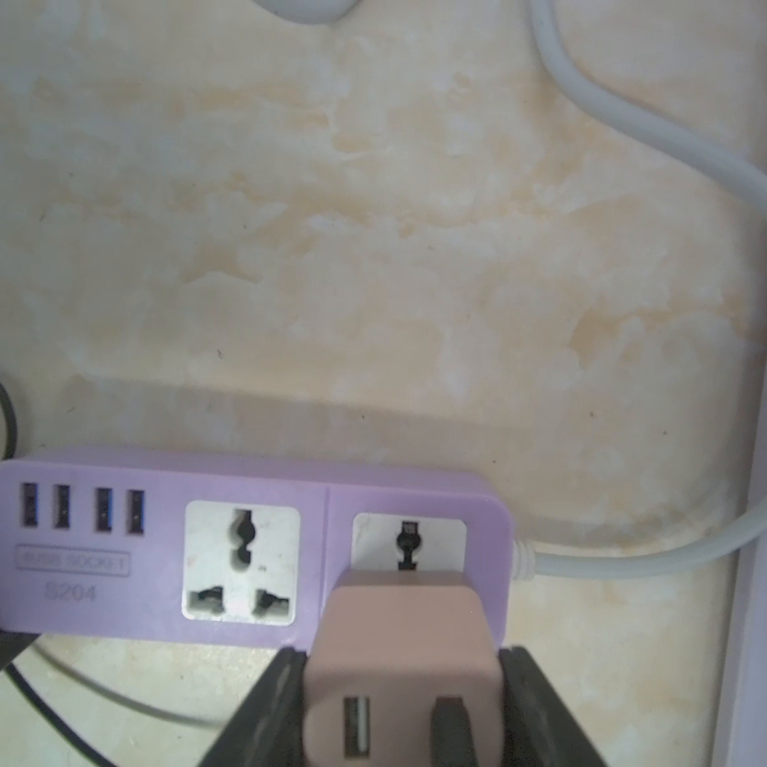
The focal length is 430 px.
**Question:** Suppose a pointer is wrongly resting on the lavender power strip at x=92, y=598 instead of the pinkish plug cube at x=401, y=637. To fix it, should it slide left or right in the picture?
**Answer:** right

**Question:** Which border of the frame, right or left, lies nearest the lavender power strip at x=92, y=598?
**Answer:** left

